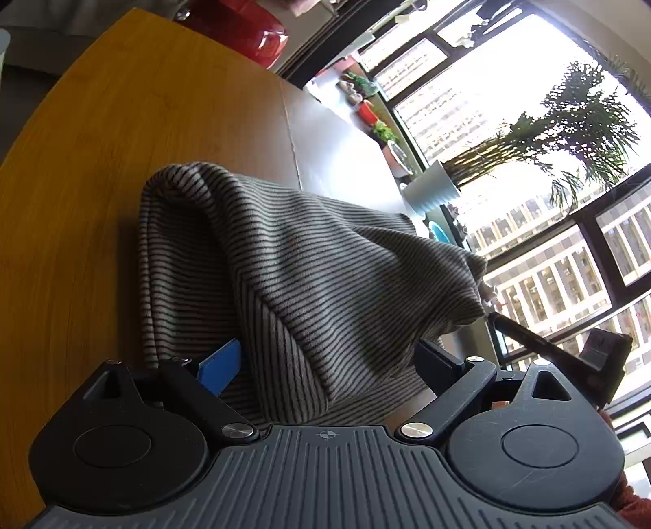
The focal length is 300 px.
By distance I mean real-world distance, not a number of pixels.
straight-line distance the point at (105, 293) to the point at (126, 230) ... 4 centimeters
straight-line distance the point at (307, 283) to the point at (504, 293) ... 219 centimeters
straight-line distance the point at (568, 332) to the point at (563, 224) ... 73 centimeters
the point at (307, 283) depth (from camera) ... 17 centimeters
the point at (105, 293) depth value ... 13 centimeters
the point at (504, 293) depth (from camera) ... 193 centimeters
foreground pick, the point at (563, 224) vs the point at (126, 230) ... The point at (126, 230)
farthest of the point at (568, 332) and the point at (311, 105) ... The point at (568, 332)
